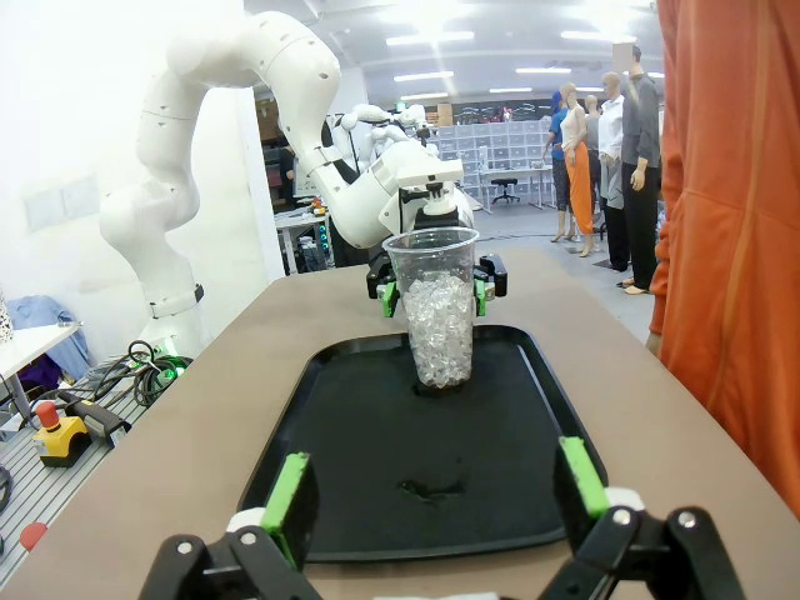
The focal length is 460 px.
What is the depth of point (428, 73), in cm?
483.5
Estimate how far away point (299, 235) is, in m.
3.427
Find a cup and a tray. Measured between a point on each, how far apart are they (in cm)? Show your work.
Cup: at (431, 259), depth ≈ 39.2 cm
Tray: at (426, 475), depth ≈ 31.4 cm
Difference in the image plane ≈ 16.4 cm
Depth difference = 39.2 − 31.4 = 7.8 cm
Total distance = √(difference in the image plane² + depth difference²) = √(16.4² + 7.8²) = 18.2 cm
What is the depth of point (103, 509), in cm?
31.0
